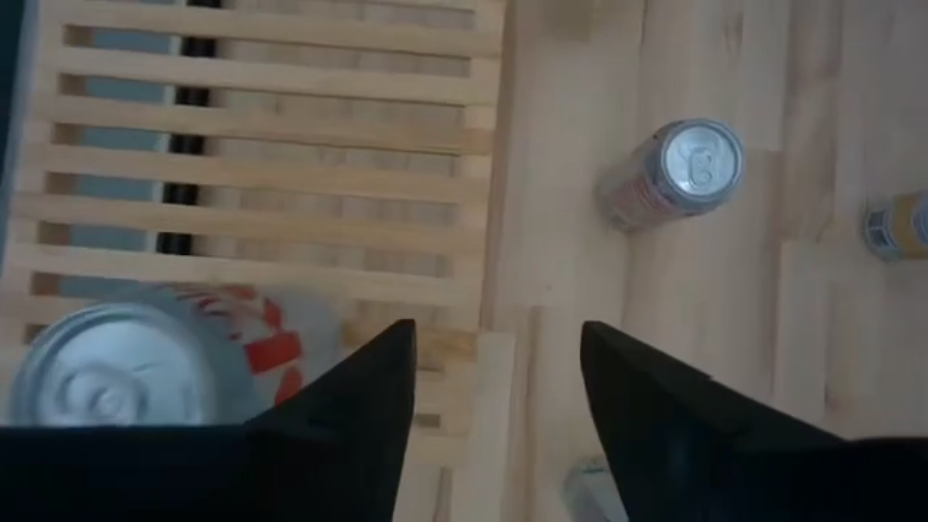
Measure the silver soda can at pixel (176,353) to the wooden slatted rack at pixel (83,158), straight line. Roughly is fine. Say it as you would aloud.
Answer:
nineteen centimetres
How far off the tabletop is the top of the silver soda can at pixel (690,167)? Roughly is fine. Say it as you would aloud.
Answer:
twelve centimetres
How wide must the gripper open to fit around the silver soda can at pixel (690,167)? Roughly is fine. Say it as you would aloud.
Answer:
six centimetres
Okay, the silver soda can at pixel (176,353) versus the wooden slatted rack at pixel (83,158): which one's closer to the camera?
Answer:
the silver soda can
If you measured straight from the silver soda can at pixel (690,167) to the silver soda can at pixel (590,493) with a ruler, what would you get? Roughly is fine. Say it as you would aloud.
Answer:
twenty-four centimetres
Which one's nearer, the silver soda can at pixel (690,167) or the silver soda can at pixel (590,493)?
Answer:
the silver soda can at pixel (690,167)
